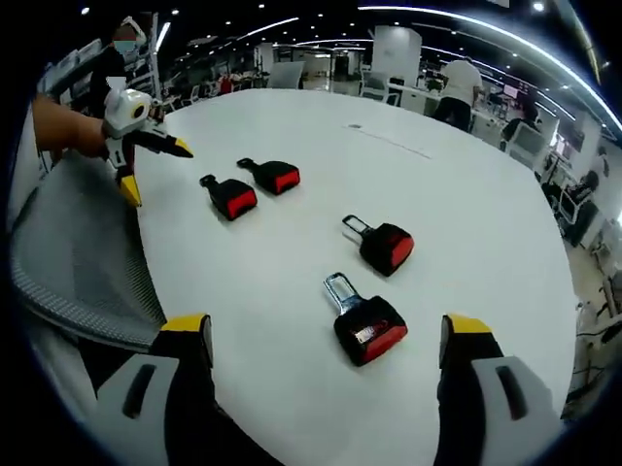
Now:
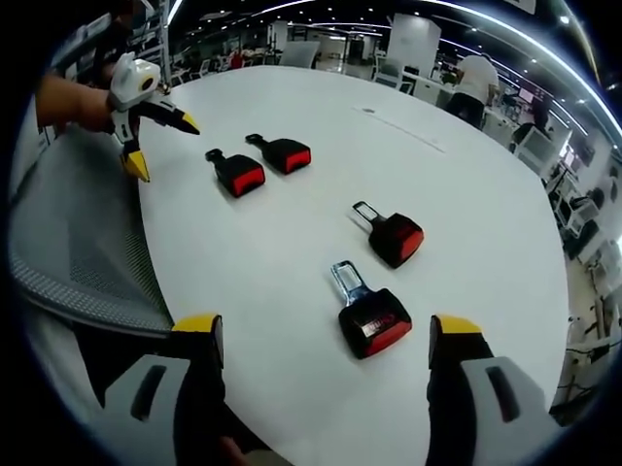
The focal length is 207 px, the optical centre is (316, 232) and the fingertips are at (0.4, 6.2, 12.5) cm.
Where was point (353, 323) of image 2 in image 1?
[348, 331]
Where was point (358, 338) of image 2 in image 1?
[353, 345]
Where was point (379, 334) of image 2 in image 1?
[373, 340]
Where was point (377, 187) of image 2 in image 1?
[365, 200]
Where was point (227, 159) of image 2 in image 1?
[221, 184]
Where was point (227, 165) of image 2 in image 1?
[221, 190]
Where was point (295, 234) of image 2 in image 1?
[289, 251]
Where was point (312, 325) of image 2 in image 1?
[307, 336]
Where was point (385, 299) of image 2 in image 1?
[378, 306]
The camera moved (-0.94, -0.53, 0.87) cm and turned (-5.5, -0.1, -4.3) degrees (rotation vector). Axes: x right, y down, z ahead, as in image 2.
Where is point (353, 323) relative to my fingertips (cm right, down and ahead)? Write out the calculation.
Same point in image 1: (348, 331)
Lens distortion: too large to triangulate
Depth ≈ 14.5 cm
Right of the camera ≈ 2.9 cm
Down from the camera ≈ 7.0 cm
From the fingertips = (right, down, depth) − fingertips = (2.9, 7.0, 14.5) − (0.4, 6.2, 12.5) = (2.5, 0.8, 2.0) cm
Would closing now pinch that exact spot? no
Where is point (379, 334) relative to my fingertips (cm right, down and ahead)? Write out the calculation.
Same point in image 1: (373, 340)
Lens distortion: too large to triangulate
Depth ≈ 13.9 cm
Right of the camera ≈ 4.8 cm
Down from the camera ≈ 7.8 cm
From the fingertips = (right, down, depth) − fingertips = (4.8, 7.8, 13.9) − (0.4, 6.2, 12.5) = (4.4, 1.6, 1.4) cm
Would closing now pinch that exact spot? maybe
